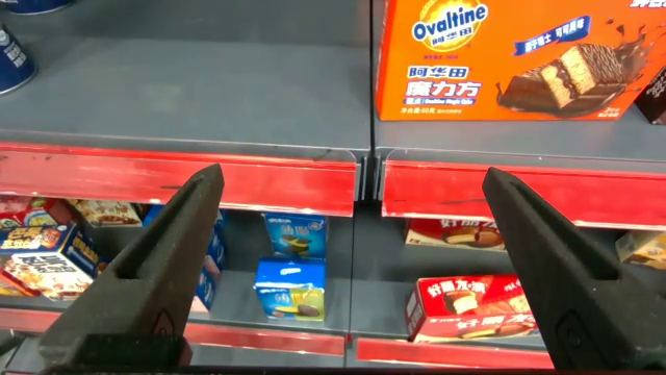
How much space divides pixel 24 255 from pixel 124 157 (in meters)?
0.406

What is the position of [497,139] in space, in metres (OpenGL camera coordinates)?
(0.115, 0.033, -0.234)

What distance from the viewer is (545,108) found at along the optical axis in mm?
236

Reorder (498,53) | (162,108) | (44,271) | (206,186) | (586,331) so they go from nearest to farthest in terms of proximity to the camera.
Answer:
(586,331), (206,186), (498,53), (162,108), (44,271)

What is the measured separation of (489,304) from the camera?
46.9 cm

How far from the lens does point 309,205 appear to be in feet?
0.809

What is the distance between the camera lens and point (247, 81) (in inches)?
11.19

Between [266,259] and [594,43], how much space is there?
431mm

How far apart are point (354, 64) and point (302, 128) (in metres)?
0.093

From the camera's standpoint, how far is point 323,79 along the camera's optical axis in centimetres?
28.4

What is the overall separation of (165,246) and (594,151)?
0.855 ft

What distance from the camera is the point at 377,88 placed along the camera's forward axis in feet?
0.806

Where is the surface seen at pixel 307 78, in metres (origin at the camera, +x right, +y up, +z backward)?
(-0.020, 0.091, -0.286)

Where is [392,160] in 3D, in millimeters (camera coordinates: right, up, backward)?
(41, 17, -226)

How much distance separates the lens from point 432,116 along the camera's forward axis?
0.243 metres

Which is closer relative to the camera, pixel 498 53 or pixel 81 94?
pixel 498 53

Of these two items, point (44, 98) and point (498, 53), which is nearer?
point (498, 53)

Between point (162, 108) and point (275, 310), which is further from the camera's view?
point (275, 310)

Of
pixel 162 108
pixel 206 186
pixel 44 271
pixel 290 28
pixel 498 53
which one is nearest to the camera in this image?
pixel 206 186

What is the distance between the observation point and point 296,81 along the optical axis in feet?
0.928

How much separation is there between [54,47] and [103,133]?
0.163 m

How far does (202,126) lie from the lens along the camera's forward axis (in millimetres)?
251
